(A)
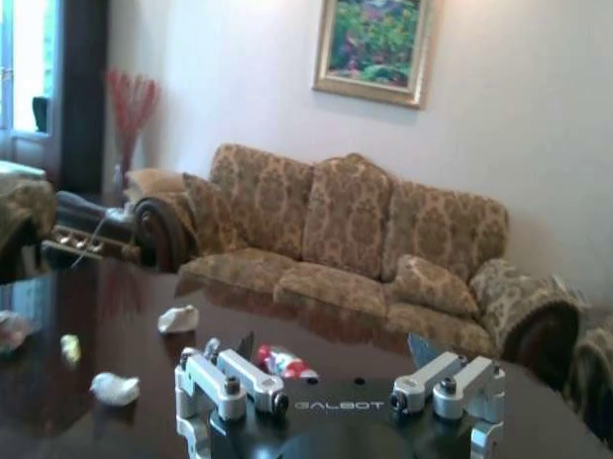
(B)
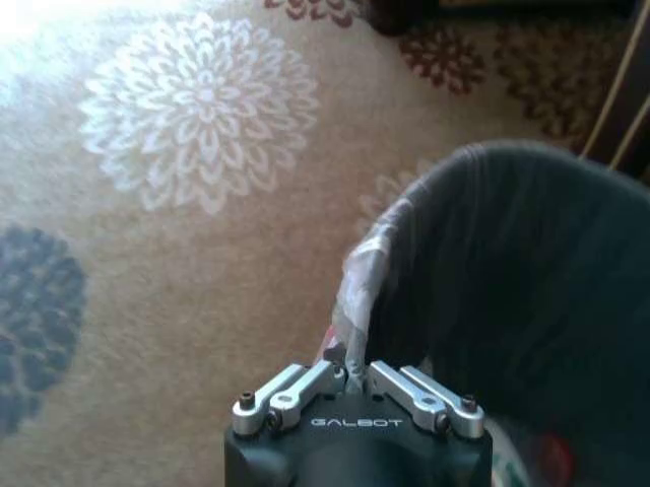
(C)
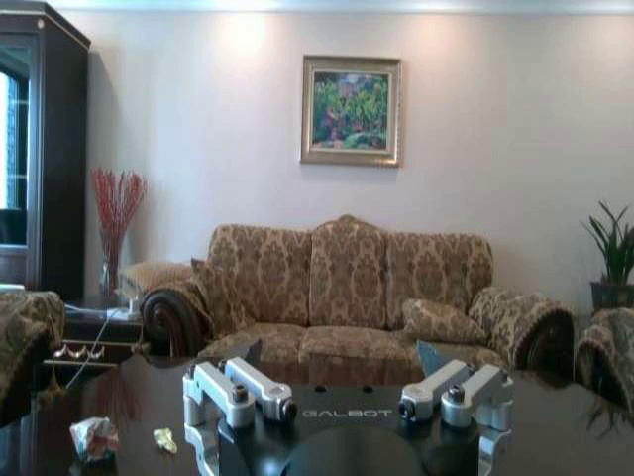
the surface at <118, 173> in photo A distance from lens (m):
2.58
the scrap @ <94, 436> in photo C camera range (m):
0.64
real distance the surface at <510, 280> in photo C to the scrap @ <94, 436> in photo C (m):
2.69
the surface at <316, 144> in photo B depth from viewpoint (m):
0.60
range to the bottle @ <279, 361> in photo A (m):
0.73
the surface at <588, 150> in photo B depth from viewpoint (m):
0.47
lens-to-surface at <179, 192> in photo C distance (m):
2.64
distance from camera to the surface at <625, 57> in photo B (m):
0.42
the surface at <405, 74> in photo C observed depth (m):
2.57
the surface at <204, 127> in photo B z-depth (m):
0.58
